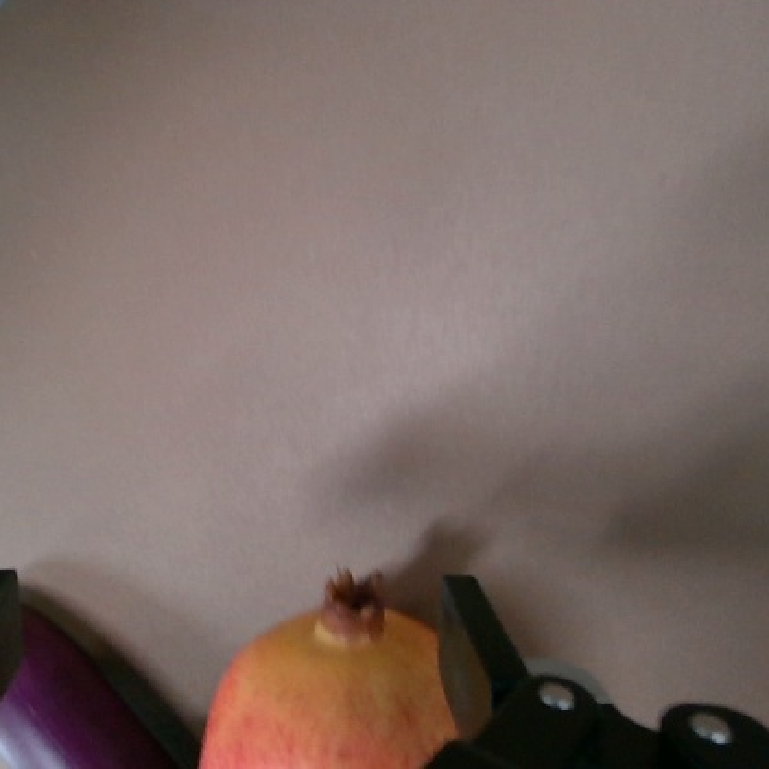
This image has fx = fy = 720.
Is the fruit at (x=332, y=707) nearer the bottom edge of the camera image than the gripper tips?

Yes

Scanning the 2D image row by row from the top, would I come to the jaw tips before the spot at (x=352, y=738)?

Yes

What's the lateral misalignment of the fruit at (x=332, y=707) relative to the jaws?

Right by 22 millimeters

